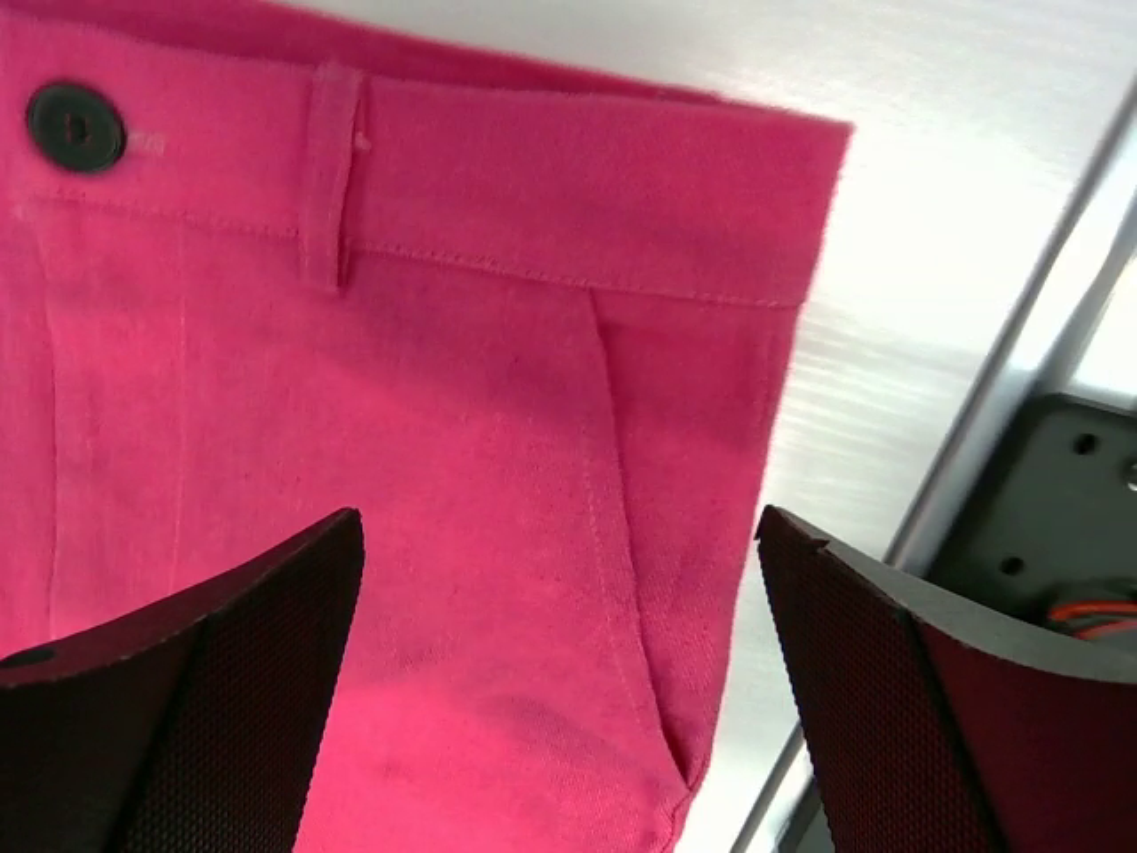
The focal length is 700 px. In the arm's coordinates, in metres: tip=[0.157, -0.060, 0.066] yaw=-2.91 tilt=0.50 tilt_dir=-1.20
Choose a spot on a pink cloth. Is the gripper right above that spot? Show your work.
Pink cloth: at (468, 297)
Spot straight below the gripper: (571, 436)
Offset right in the picture: about -0.027 m
Offset up in the picture: about 0.039 m
Picture right, in the arm's axes = (cos(yaw), sin(yaw)) = (cos(-2.91), sin(-2.91)) = (-0.973, -0.230)
Picture up, in the arm's axes = (-sin(yaw), cos(yaw)) = (0.230, -0.973)
Move = offset right * picture right + offset up * picture up = -0.027 * (-0.973, -0.230) + 0.039 * (0.230, -0.973) = (0.035, -0.032) m
New position = tip + move = (0.157, -0.060) + (0.035, -0.032) = (0.192, -0.092) m
Distance to move = sqrt(0.035^2 + (-0.032)^2) = 0.047 m
Lined up (within 0.02 m)? 0.047 >= 0.02, so no
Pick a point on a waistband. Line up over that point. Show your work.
Waistband: at (610, 185)
Spot straight below the gripper: (571, 436)
Offset right in the picture: about 0.010 m
Offset up in the picture: about 0.067 m
Picture right, in the arm's axes = (cos(yaw), sin(yaw)) = (cos(-2.91), sin(-2.91)) = (-0.973, -0.230)
Picture up, in the arm's axes = (-sin(yaw), cos(yaw)) = (0.230, -0.973)
Move = offset right * picture right + offset up * picture up = 0.010 * (-0.973, -0.230) + 0.067 * (0.230, -0.973) = (0.006, -0.067) m
New position = tip + move = (0.157, -0.060) + (0.006, -0.067) = (0.163, -0.127) m
Distance to move = sqrt(0.006^2 + (-0.067)^2) = 0.067 m
Lined up already (within 0.02 m)? 0.067 >= 0.02, so no
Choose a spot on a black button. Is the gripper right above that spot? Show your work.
Black button: at (77, 128)
Spot straight below the gripper: (571, 436)
Offset right in the picture: about -0.121 m
Offset up in the picture: about 0.081 m
Picture right, in the arm's axes = (cos(yaw), sin(yaw)) = (cos(-2.91), sin(-2.91)) = (-0.973, -0.230)
Picture up, in the arm's axes = (-sin(yaw), cos(yaw)) = (0.230, -0.973)
Move = offset right * picture right + offset up * picture up = -0.121 * (-0.973, -0.230) + 0.081 * (0.230, -0.973) = (0.136, -0.051) m
New position = tip + move = (0.157, -0.060) + (0.136, -0.051) = (0.293, -0.111) m
Distance to move = sqrt(0.136^2 + (-0.051)^2) = 0.145 m
Lined up (within 0.02 m)? 0.145 >= 0.02, so no
